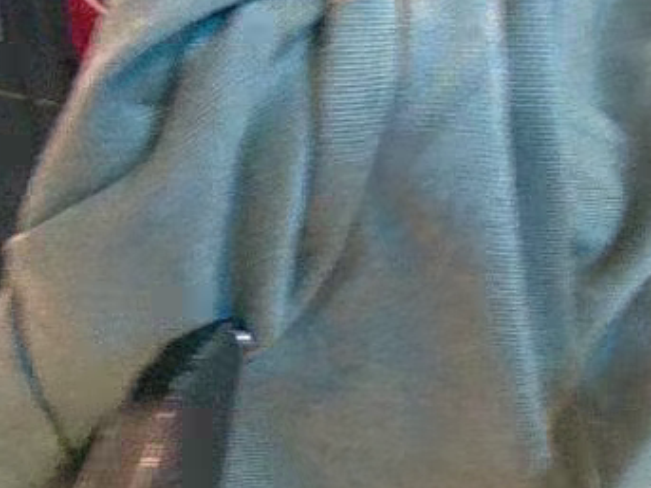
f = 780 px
In this picture, how far from the camera is the cloth at (433, 240)?
A: 35 millimeters
B: 112 millimeters
C: 20 millimeters
D: 63 millimeters
=> B: 112 millimeters
Okay, the spot at pixel (272, 82) versus the spot at pixel (124, 466): which one's closer to the camera?
A: the spot at pixel (272, 82)
B: the spot at pixel (124, 466)
=> B: the spot at pixel (124, 466)
Let me know the depth of the spot at pixel (295, 130).
A: 112 millimeters
B: 207 millimeters
C: 61 millimeters
=> A: 112 millimeters
Tell me the distance between the camera and the spot at pixel (268, 261).
A: 54 millimeters
B: 244 millimeters
C: 114 millimeters
=> C: 114 millimeters
Distance of the spot at pixel (502, 441) from camera < 86 millimeters?
A: No
B: Yes
=> A: No
